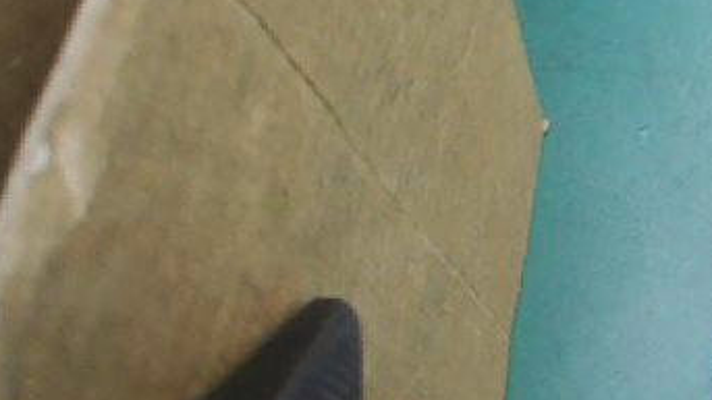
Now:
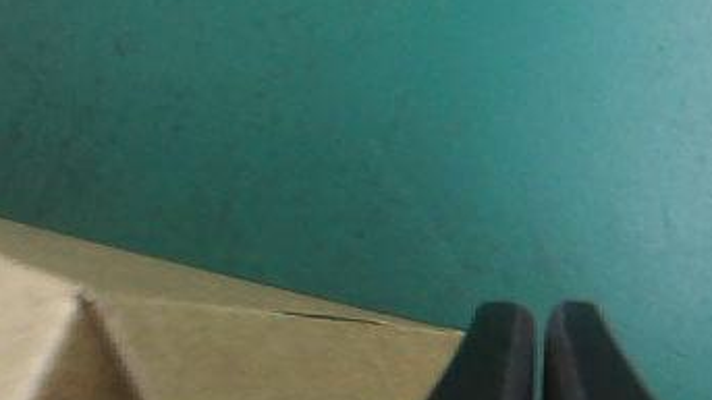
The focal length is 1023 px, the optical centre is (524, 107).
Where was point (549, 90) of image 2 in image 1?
out of view
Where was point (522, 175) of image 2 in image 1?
out of view
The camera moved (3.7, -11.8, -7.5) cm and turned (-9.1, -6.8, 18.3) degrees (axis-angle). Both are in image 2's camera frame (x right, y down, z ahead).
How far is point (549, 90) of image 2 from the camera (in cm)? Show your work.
In image 1: out of view, so can't triangulate
Depth ≈ 33.5 cm
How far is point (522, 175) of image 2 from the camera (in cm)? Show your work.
In image 1: out of view, so can't triangulate
Depth ≈ 33.3 cm
